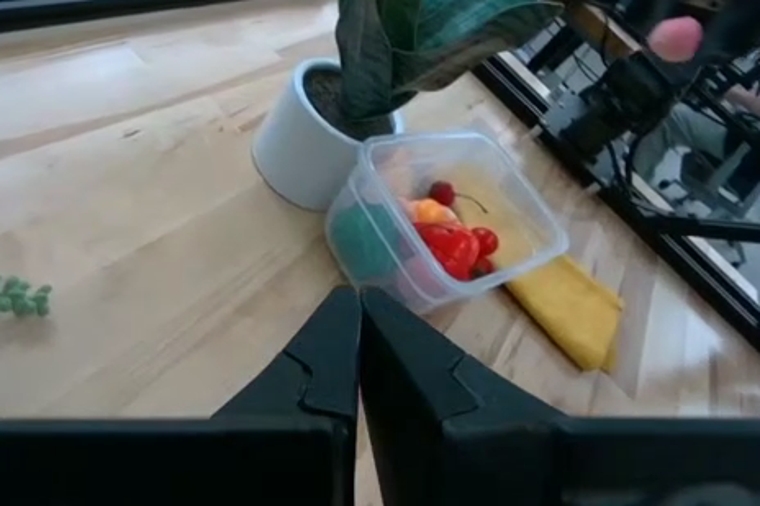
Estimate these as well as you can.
the white pot @ x=312, y=138 sideways correction ... Left: 1.5 centimetres.
TCP to the white pot @ x=312, y=138 along tool axis ... 26.7 centimetres.
